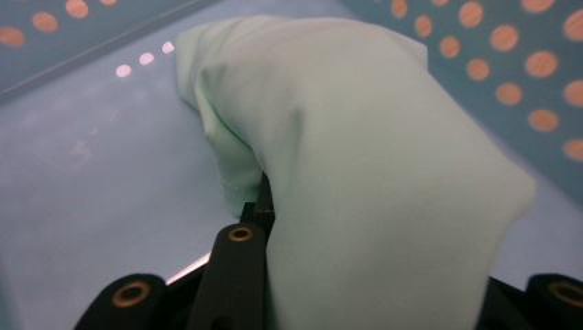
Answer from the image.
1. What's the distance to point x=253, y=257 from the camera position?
about 70 millimetres
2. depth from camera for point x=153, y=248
about 115 millimetres
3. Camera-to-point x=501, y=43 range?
about 108 millimetres
